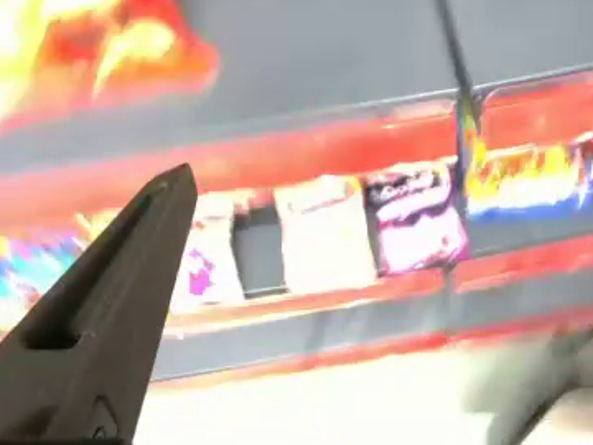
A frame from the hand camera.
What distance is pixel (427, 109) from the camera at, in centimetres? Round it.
32 cm.

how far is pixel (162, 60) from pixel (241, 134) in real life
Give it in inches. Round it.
About 3 in.

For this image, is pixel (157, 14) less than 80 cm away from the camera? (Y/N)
Y

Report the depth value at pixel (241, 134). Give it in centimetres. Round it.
About 35 cm from the camera.

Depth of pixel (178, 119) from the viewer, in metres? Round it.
I'd say 0.36 m.

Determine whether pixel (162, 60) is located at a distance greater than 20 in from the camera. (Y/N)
N

